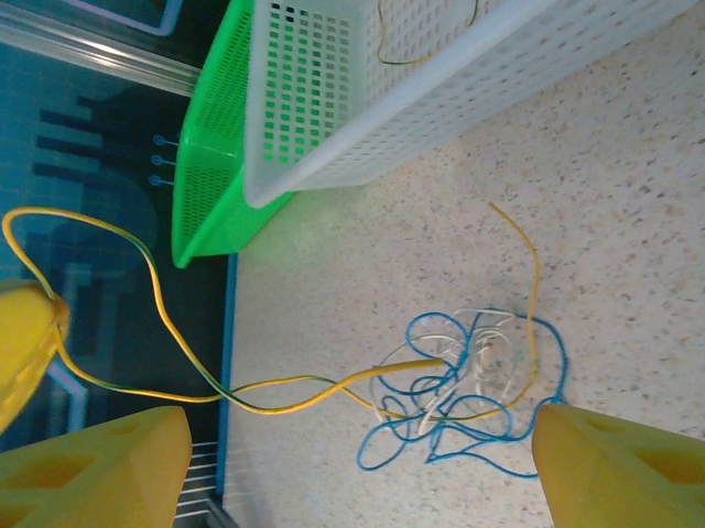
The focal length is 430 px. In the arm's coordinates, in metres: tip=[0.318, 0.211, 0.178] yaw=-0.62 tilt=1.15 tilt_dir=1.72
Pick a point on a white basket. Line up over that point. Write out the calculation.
White basket: at (336, 116)
Going straight down, the gripper lands at: (692, 402)
Offset right in the image: about -0.228 m
Offset up in the image: about 0.255 m
Image right, in the arm's axes = (cos(yaw), sin(yaw)) = (cos(-0.62), sin(-0.62)) = (0.814, -0.581)
Image up, in the arm's axes = (-sin(yaw), cos(yaw)) = (0.581, 0.814)
Move = offset right * image right + offset up * image up = -0.228 * (0.814, -0.581) + 0.255 * (0.581, 0.814) = (-0.037, 0.340) m
Goal = tip + move = (0.318, 0.211) + (-0.037, 0.340) = (0.281, 0.551) m
Distance to move = sqrt((-0.037)^2 + 0.340^2) = 0.342 m
Lined up before the move (within 0.02 m)? 0.342 >= 0.02, so no
